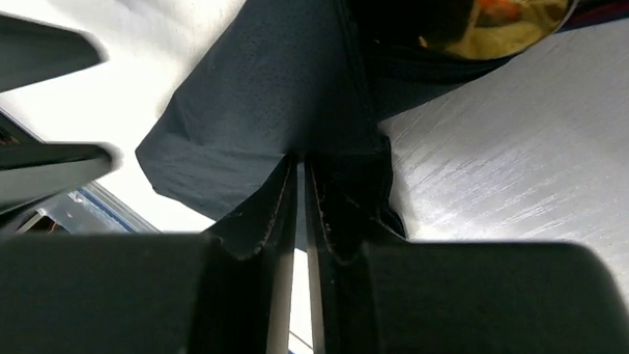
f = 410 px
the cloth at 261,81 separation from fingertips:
4.4 cm.
